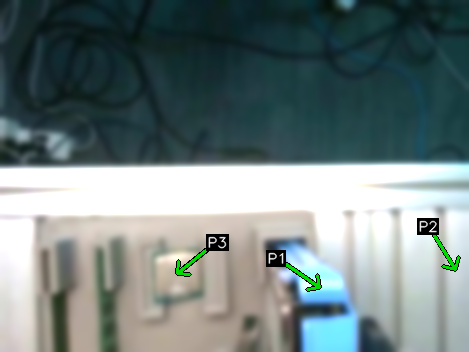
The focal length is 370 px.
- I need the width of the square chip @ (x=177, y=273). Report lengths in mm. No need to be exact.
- Approx. 35 mm.
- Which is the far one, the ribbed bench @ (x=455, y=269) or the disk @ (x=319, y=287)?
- The ribbed bench.
